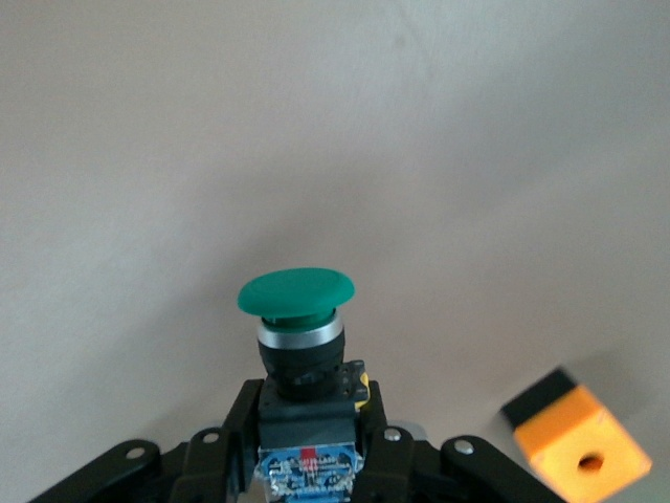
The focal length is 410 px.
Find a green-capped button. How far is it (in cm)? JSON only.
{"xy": [289, 298], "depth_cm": 13.3}
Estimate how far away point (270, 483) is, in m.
0.137
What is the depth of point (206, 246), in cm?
33.6
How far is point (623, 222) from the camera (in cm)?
33.6
